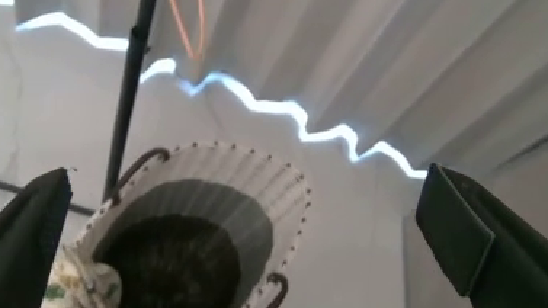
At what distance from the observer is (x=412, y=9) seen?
1243mm

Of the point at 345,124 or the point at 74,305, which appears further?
the point at 345,124

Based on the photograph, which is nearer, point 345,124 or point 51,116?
point 51,116

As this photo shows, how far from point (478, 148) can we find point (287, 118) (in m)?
0.610

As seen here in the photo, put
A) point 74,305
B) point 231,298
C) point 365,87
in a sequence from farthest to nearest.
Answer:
point 365,87, point 231,298, point 74,305

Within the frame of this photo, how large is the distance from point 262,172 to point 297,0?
0.527m

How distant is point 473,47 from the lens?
4.265 ft

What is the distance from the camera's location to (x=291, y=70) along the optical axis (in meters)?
1.480

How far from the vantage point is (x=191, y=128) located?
57.91 inches

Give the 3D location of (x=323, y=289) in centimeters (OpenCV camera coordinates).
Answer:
(13.8, 38.7, 134.2)

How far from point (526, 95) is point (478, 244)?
1.387 metres

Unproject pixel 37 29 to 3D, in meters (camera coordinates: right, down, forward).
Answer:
(-0.752, -0.398, 1.437)

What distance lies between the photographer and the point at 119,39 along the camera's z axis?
1.490m

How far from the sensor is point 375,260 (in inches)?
58.07

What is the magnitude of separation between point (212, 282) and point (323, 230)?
1.402 ft

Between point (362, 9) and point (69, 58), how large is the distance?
0.878 m

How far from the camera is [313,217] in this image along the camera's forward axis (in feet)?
4.822

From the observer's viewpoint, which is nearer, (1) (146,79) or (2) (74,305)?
(2) (74,305)

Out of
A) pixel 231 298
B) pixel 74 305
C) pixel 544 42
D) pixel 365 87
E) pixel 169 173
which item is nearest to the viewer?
pixel 74 305

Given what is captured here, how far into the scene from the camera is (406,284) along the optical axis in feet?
4.846

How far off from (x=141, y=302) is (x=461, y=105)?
1.065m

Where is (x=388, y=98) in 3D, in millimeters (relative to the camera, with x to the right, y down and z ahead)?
(338, -166, 1490)

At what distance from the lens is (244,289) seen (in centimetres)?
102.6
